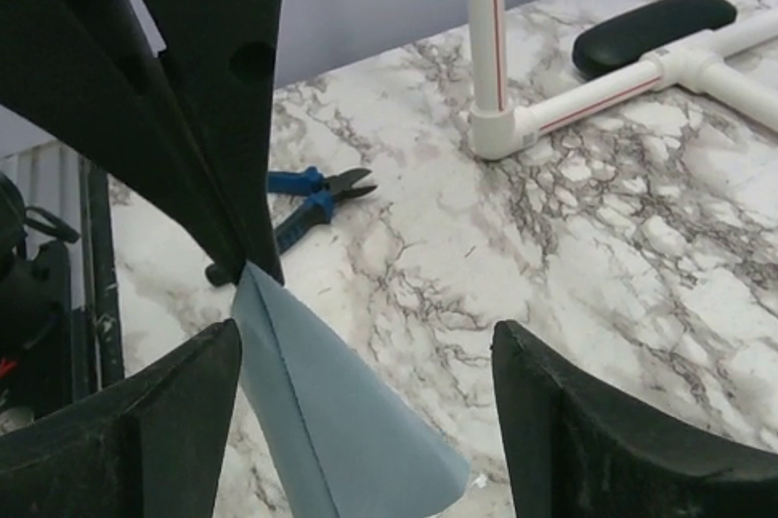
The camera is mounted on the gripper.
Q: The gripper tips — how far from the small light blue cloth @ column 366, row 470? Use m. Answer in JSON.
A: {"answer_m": 0.052}
